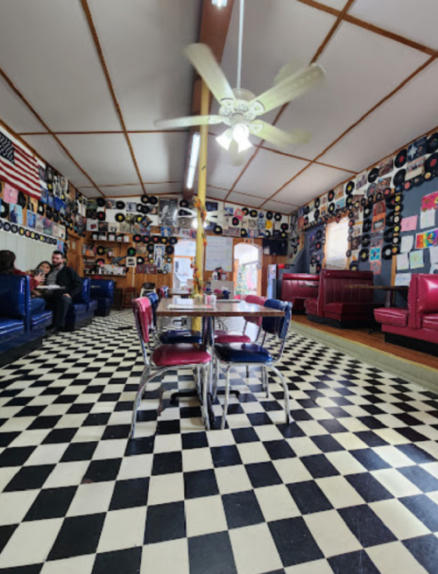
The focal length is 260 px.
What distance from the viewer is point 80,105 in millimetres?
4355

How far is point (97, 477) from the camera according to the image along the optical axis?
1.43 metres

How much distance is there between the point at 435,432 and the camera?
6.54 feet

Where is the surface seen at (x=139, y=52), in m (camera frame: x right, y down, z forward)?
(-1.06, -3.15, 3.46)

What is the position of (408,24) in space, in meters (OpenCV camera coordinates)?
(2.14, -2.97, 2.91)

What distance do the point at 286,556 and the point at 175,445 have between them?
897 millimetres

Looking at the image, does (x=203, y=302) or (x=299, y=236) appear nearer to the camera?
(x=203, y=302)

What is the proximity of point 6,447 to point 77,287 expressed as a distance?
376 cm

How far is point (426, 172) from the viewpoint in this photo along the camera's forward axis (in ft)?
15.5

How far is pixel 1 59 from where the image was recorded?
3.42m

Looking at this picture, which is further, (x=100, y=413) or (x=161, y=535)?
(x=100, y=413)

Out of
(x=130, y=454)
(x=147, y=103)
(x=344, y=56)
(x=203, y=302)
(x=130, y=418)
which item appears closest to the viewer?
(x=130, y=454)

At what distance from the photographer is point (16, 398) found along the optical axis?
232cm

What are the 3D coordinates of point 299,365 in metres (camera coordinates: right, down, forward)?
(1.11, 1.08, 3.56)

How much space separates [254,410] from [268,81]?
4.65 meters

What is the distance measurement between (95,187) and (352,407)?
872 cm

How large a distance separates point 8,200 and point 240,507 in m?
6.03

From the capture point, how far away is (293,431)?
1.94 metres

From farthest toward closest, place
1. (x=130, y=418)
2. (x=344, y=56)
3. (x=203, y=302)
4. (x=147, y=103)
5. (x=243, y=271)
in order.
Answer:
(x=243, y=271)
(x=147, y=103)
(x=344, y=56)
(x=203, y=302)
(x=130, y=418)

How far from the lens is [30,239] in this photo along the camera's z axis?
5.48 m

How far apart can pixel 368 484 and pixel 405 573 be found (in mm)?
465

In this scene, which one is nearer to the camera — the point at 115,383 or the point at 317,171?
the point at 115,383

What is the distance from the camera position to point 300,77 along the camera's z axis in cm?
221
